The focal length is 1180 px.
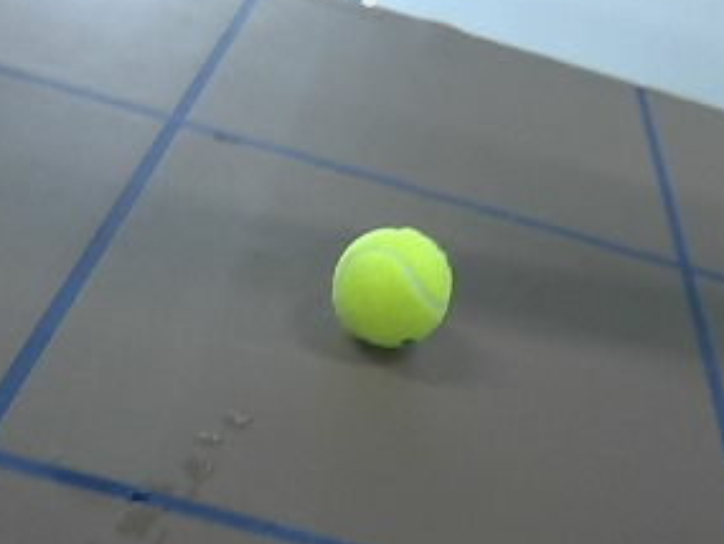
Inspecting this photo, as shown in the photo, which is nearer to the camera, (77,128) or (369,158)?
(77,128)

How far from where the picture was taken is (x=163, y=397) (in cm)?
60.2

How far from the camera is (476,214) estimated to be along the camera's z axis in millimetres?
882

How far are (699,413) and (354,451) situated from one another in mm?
246

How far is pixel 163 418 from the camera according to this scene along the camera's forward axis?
1.929 feet

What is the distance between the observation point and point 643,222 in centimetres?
95.0

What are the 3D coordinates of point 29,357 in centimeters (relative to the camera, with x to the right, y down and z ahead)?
(-16.9, 4.4, 60.3)

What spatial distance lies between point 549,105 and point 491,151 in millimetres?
161

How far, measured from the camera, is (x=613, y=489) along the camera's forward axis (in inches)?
24.92

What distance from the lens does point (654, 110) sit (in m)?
1.196

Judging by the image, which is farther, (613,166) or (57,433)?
(613,166)

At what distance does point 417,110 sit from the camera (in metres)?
1.027

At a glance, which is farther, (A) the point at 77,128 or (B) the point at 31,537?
(A) the point at 77,128

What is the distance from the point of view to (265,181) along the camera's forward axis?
836 millimetres

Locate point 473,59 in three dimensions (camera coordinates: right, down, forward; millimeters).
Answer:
(109, -205, 1175)

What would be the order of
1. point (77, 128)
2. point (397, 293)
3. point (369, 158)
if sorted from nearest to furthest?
point (397, 293) → point (77, 128) → point (369, 158)

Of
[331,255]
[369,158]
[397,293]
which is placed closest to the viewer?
[397,293]

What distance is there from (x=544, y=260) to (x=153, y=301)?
0.993 ft

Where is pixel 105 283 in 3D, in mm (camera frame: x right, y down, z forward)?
(-145, 7, 677)

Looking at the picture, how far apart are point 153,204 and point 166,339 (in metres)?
0.151

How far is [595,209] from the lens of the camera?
3.115ft

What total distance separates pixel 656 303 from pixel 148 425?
0.410 m

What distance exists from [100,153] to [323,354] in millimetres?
241
